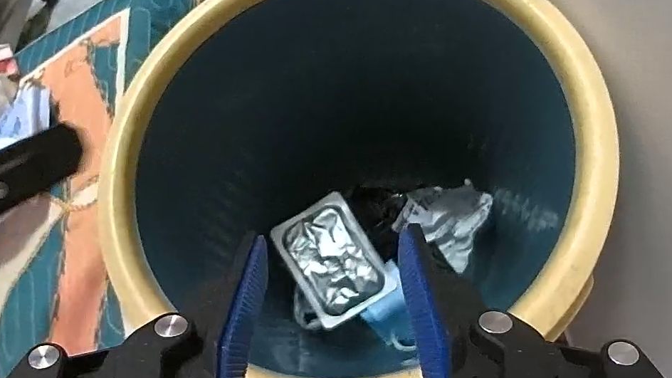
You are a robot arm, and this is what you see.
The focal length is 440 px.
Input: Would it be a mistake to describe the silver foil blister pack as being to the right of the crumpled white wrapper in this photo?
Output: yes
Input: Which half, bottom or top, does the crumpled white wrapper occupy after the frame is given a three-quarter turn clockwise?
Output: top
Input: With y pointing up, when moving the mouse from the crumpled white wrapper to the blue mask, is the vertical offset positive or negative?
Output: negative
